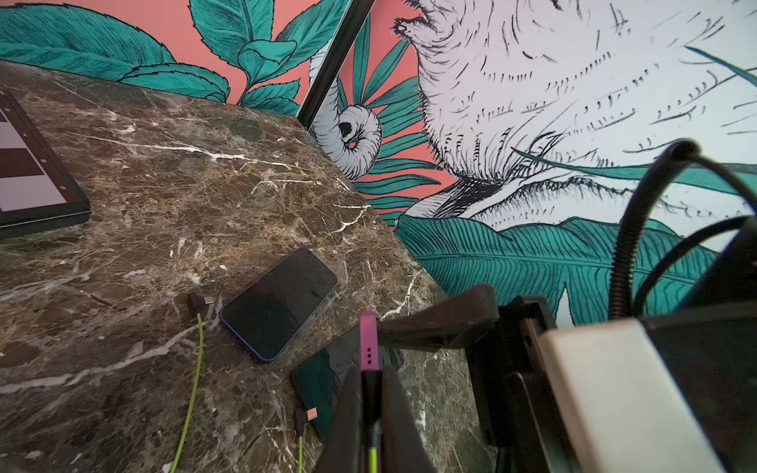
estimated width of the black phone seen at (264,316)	7.1 centimeters.
